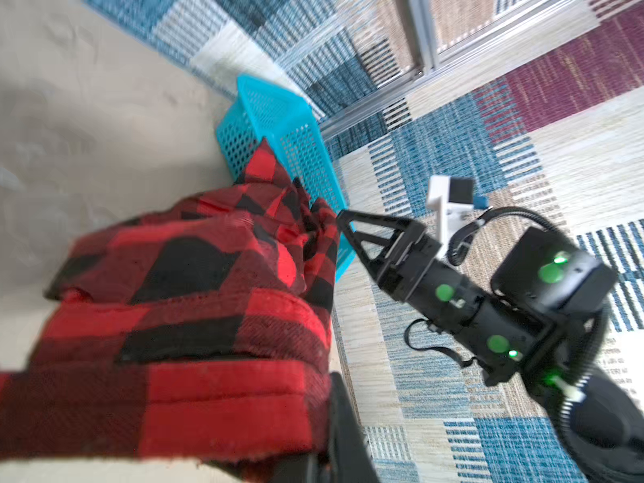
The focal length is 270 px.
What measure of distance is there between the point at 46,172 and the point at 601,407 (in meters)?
0.51

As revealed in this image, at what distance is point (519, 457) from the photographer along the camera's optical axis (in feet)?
1.68

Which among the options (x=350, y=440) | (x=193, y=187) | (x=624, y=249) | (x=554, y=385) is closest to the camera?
(x=350, y=440)

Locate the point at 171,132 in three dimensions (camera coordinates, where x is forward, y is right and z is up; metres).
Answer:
(0.399, -0.225, 0.153)

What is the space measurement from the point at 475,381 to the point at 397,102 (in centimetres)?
61.4

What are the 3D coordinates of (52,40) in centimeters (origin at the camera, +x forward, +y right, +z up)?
(29.4, -29.9, 20.9)

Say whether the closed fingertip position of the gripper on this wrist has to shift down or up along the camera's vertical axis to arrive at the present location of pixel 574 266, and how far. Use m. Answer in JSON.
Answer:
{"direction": "up", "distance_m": 0.029}

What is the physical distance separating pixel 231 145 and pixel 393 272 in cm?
34.7

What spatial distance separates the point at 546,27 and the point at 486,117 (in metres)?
0.18

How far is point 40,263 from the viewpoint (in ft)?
0.79

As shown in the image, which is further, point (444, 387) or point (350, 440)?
point (444, 387)

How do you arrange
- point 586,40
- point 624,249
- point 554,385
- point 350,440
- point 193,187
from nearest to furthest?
point 350,440 < point 554,385 < point 193,187 < point 624,249 < point 586,40

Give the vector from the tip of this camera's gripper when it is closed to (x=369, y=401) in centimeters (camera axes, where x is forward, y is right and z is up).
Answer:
(56.4, 11.4, -31.1)

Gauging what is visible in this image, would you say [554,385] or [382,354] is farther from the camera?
[382,354]

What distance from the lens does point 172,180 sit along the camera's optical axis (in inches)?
14.93

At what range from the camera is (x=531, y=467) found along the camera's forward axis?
50.3 centimetres

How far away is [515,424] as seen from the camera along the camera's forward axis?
0.52m

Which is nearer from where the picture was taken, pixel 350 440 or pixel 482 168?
pixel 350 440

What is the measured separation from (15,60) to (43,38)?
0.153ft

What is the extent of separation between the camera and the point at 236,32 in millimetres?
455

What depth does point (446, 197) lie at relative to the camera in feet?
0.95

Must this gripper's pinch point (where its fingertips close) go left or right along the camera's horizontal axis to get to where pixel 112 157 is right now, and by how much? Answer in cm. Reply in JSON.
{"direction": "left", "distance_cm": 24.7}

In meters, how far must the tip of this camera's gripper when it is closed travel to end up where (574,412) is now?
0.23

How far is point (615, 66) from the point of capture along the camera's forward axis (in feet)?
1.54

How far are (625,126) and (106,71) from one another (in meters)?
0.81

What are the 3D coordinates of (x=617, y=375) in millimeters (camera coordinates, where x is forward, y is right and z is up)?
(451, 490, -207)

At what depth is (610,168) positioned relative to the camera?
465 millimetres
